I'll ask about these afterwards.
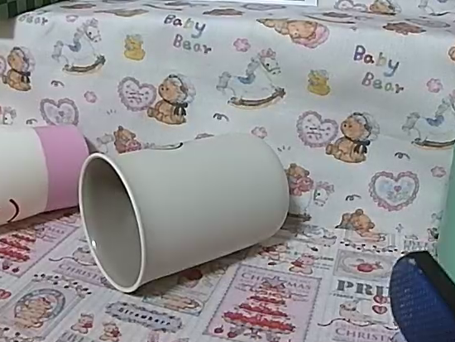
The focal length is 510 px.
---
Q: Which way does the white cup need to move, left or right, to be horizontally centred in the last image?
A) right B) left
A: A
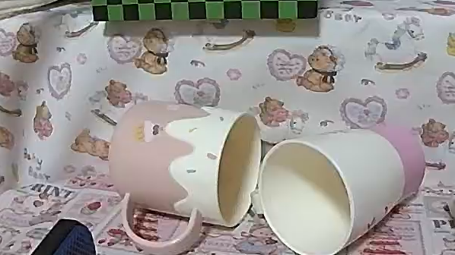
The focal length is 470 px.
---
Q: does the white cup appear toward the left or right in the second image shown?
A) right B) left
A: A
